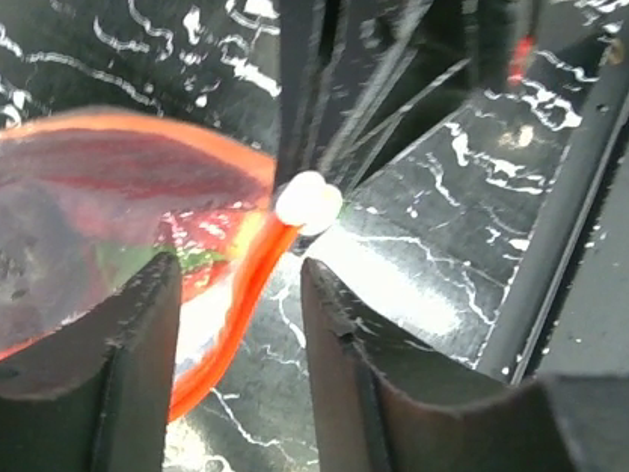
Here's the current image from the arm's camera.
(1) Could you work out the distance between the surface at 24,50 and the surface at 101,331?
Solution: 13.1 in
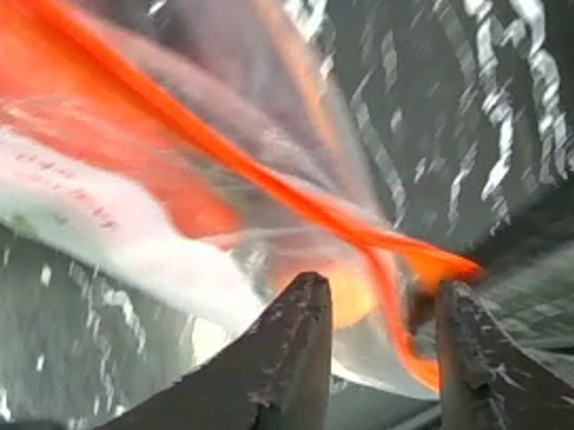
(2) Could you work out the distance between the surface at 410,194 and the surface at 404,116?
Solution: 1.5 in
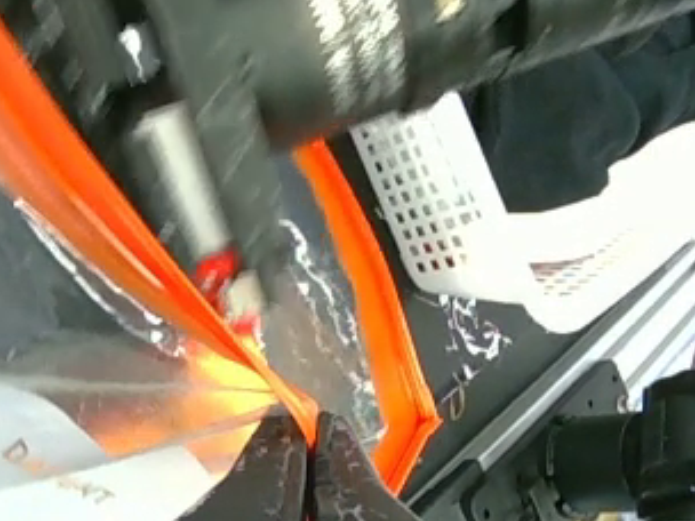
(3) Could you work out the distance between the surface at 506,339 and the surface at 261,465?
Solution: 19.4 in
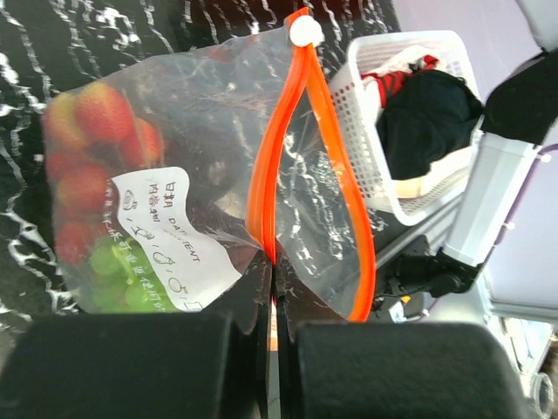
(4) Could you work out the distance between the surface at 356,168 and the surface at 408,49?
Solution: 8.5 in
